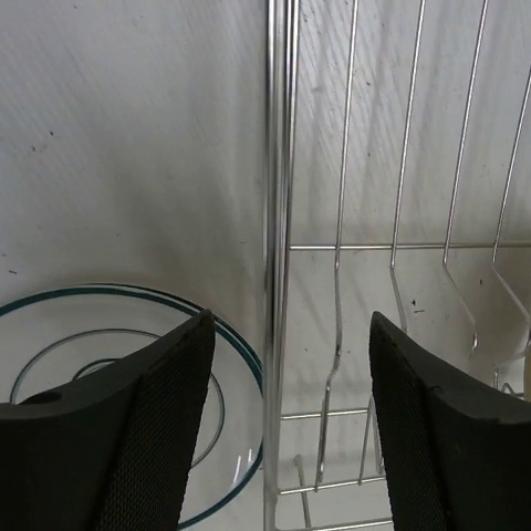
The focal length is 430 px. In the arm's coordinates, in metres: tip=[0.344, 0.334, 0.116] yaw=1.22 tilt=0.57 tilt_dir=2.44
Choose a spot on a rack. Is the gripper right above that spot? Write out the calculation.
Rack: at (280, 28)
Where the gripper would land: (260, 240)
Gap right in the picture: about 0.013 m
Gap up in the picture: about 0.104 m
Picture right, in the arm's axes = (cos(yaw), sin(yaw)) = (cos(1.22), sin(1.22)) = (0.344, 0.939)
Picture up, in the arm's axes = (-sin(yaw), cos(yaw)) = (-0.939, 0.344)
Move = gap right * picture right + gap up * picture up = 0.013 * (0.344, 0.939) + 0.104 * (-0.939, 0.344) = (-0.093, 0.048) m
New position = tip + move = (0.344, 0.334) + (-0.093, 0.048) = (0.251, 0.382) m
Length of the move = sqrt((-0.093)^2 + 0.048^2) = 0.105 m
Lined up (within 0.02 m)? 0.105 >= 0.02, so no
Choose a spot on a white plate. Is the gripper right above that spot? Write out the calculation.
White plate: at (49, 337)
Where the gripper would land: (260, 240)
Gap right in the picture: about -0.118 m
Gap up in the picture: about -0.050 m
Picture right, in the arm's axes = (cos(yaw), sin(yaw)) = (cos(1.22), sin(1.22)) = (0.344, 0.939)
Picture up, in the arm's axes = (-sin(yaw), cos(yaw)) = (-0.939, 0.344)
Move = gap right * picture right + gap up * picture up = -0.118 * (0.344, 0.939) + (-0.050) * (-0.939, 0.344) = (0.006, -0.128) m
New position = tip + move = (0.344, 0.334) + (0.006, -0.128) = (0.350, 0.206) m
Length of the move = sqrt(0.006^2 + (-0.128)^2) = 0.128 m
Lined up (within 0.02 m)? 0.128 >= 0.02, so no
